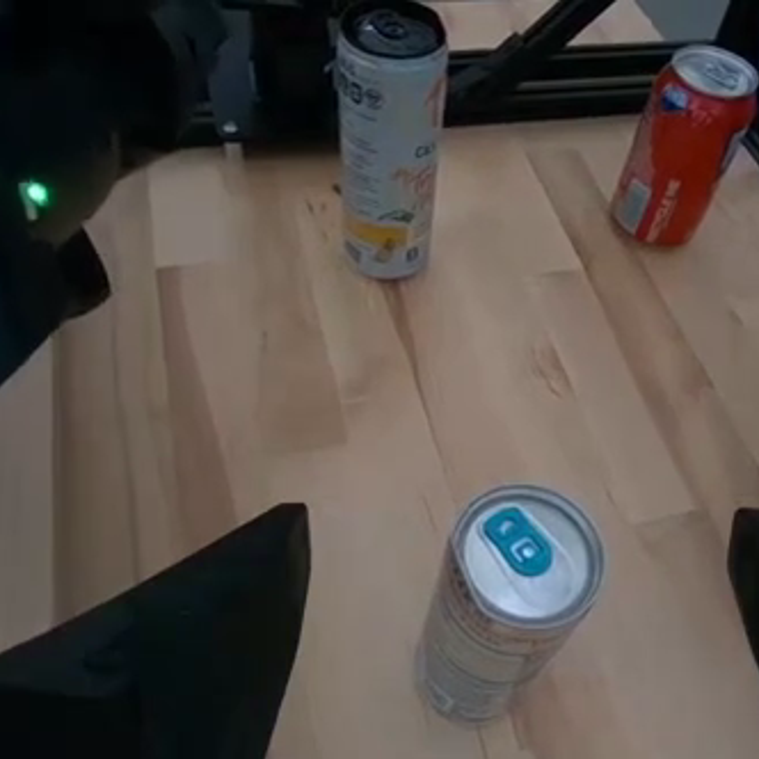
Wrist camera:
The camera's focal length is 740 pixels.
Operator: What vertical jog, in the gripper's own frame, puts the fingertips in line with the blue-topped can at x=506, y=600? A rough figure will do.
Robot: down 3 in
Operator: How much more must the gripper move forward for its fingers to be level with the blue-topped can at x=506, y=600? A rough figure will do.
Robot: 4 in
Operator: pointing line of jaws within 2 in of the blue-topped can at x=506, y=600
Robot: no
